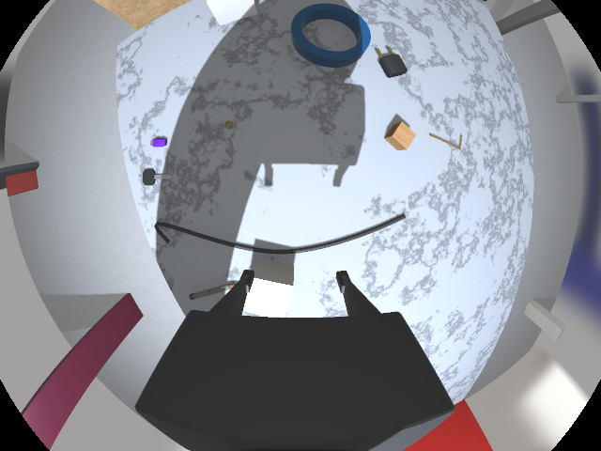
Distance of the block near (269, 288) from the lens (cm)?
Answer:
23.6
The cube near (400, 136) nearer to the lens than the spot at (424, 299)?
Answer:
Yes.
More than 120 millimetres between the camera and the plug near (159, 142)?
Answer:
Yes.
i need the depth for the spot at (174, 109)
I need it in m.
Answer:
0.222
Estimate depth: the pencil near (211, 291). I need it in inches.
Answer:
11.3
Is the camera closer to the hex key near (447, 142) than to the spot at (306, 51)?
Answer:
No.
